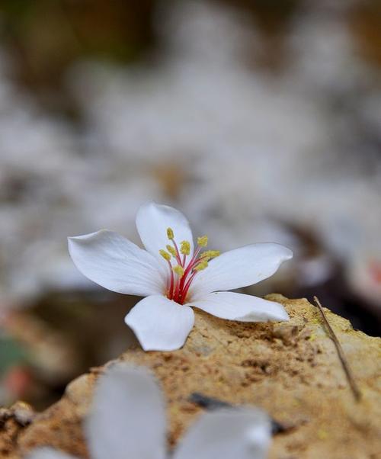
Along the camera's viewing axis, the white petal at 241,307 is eighteen centimetres out.
Seen from the camera, the white flower at 177,275 lies at a depth of nineteen centimetres.
Measured point to point, the white petal at 241,307 and the red stamen at 171,282 are two centimetres apart.
The 3D distance between the dry stick at 340,353 and the flower center at 184,264 comes to four centimetres.
The distance between the lens and the red stamen at 171,282 is nineteen centimetres.
Looking through the camera, the flower center at 184,264 is about twenty centimetres away.
